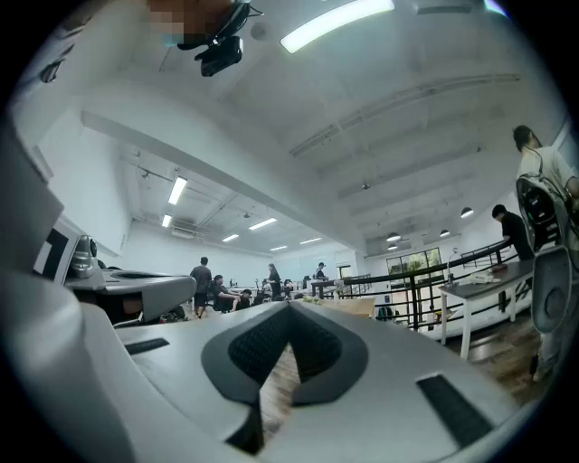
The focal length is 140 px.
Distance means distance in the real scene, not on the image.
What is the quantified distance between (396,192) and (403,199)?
0.526m

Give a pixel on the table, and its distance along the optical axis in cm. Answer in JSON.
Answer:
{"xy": [358, 307], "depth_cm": 119.3}

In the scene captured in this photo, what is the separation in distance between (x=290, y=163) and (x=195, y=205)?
357.0 cm

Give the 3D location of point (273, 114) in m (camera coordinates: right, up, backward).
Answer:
(-0.254, 1.836, -1.728)

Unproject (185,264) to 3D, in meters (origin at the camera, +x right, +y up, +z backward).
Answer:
(-4.521, -1.354, -5.001)

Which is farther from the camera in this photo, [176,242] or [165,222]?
[176,242]

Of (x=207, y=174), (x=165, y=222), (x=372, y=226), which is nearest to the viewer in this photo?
(x=207, y=174)

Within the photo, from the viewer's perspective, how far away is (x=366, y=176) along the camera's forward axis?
3350mm

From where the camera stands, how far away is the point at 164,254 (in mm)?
4446

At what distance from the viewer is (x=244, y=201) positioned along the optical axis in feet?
14.049

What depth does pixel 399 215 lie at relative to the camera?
503.0 centimetres

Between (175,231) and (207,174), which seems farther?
(175,231)

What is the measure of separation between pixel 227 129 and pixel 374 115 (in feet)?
7.079

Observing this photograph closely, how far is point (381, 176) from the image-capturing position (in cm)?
337.2

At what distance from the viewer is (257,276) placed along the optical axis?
722.6cm

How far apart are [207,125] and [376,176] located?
407.1 cm

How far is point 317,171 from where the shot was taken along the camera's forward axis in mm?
3185

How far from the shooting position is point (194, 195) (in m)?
3.487
